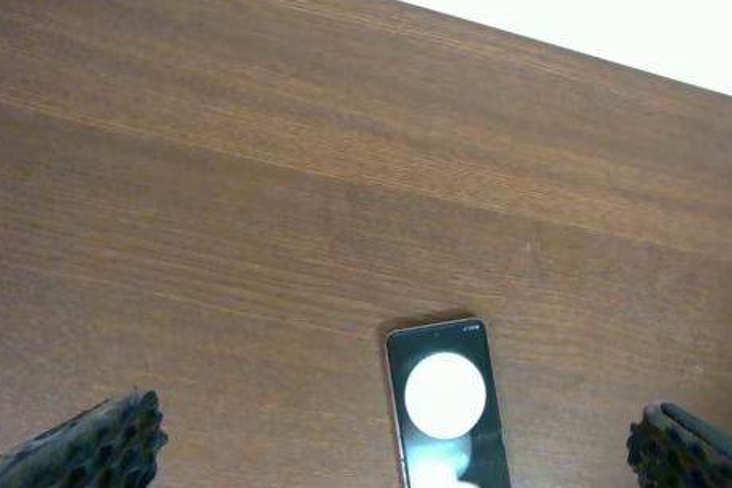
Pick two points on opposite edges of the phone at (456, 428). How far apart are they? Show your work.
Real span ≈ 7.1 cm
Edge pixels: (398, 438), (500, 422)
Span in the image = √((500 - 398)² + (438 - 422)²) = 103 px
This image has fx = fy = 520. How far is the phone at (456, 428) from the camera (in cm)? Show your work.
Depth = focal length · real span / span in the image = 520 · 7.1 / 103 = 35.8 cm
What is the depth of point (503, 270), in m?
0.380
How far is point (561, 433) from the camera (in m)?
0.370
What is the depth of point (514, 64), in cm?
40.8
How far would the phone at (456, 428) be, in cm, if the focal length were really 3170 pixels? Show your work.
Depth = focal length · real span / span in the image = 3170 · 7.1 / 103 = 218.5 cm
